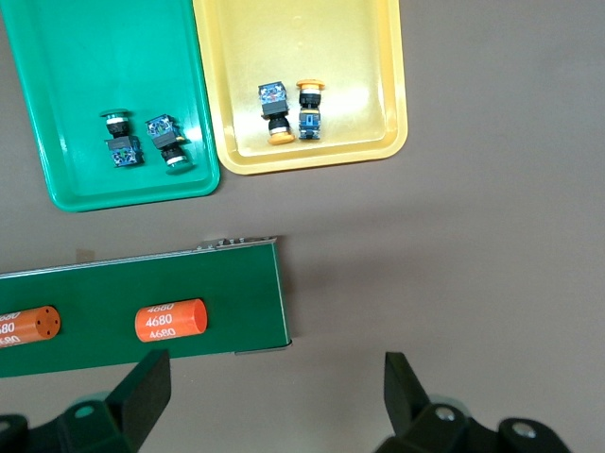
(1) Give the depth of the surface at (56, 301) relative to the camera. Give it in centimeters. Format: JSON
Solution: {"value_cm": 50.8}
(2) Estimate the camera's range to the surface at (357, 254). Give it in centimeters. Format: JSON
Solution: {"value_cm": 55.9}
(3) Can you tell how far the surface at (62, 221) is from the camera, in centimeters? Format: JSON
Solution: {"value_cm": 55.9}
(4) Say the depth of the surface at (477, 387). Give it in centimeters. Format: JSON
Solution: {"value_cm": 59.6}
